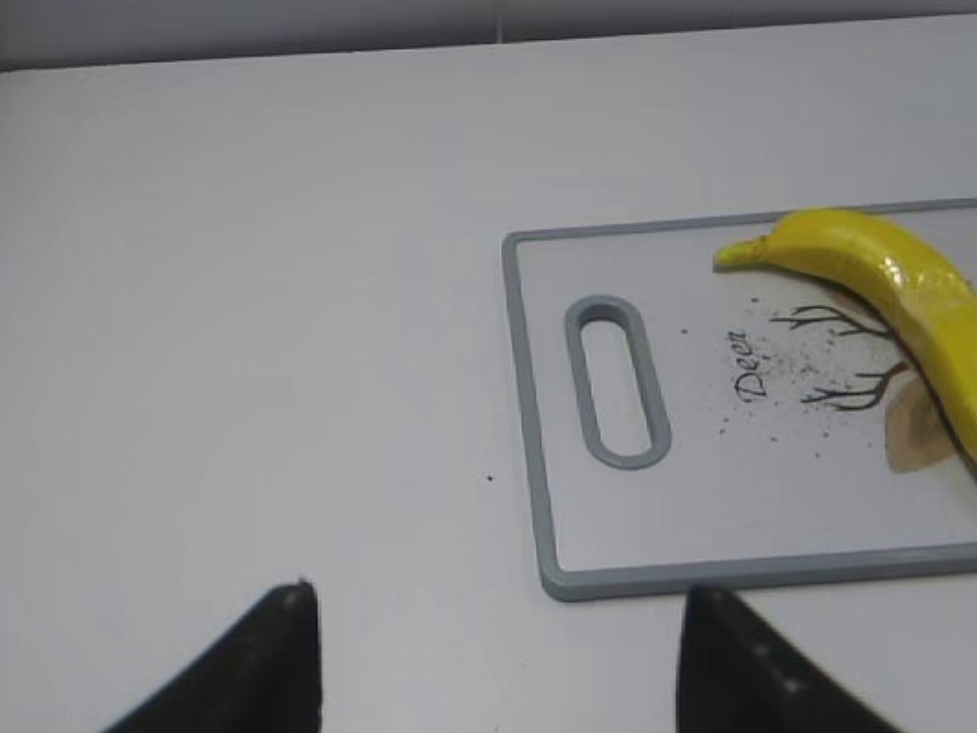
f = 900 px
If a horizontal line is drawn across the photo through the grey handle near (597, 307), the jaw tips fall below it.
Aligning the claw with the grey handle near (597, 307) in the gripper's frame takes 5.5 cm right and 3.9 cm down.
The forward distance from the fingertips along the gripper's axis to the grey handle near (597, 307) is 35.3 cm.
